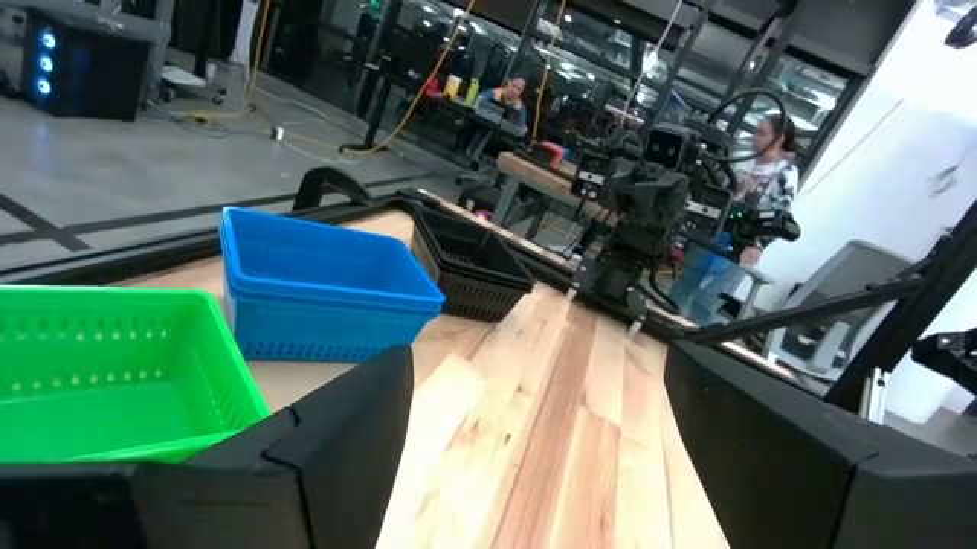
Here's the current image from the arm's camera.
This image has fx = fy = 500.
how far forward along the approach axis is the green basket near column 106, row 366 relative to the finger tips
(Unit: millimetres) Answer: roughly 148 mm
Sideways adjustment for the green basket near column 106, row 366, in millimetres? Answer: left 232 mm
